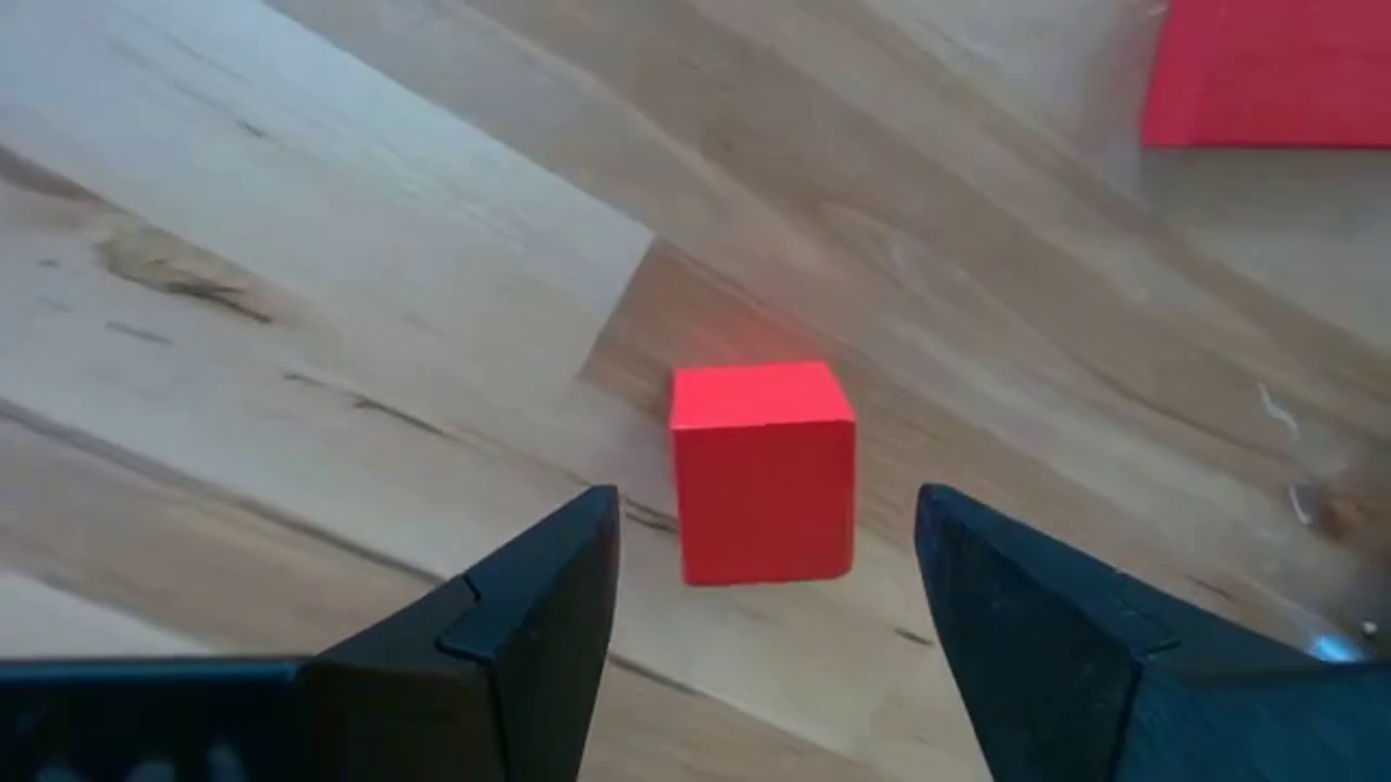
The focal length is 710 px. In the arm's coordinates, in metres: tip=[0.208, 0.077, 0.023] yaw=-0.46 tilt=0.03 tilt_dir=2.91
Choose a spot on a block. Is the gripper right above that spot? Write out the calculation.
Block: at (761, 415)
Going straight down, the gripper lands at: (775, 487)
Gap right in the picture ≈ -0.003 m
Gap up in the picture ≈ 0.012 m
Picture right, in the arm's axes = (cos(yaw), sin(yaw)) = (cos(-0.46), sin(-0.46)) = (0.896, -0.444)
Picture up, in the arm's axes = (-sin(yaw), cos(yaw)) = (0.444, 0.896)
Move = gap right × picture right + gap up × picture up = -0.003 × (0.896, -0.444) + 0.012 × (0.444, 0.896) = (0.003, 0.012) m
New position = tip + move = (0.208, 0.077) + (0.003, 0.012) = (0.211, 0.089) m
Length of the move = √(0.003² + 0.012²) = 0.012 m
Lined up (within 0.02 m)? 0.012 < 0.02, so yes
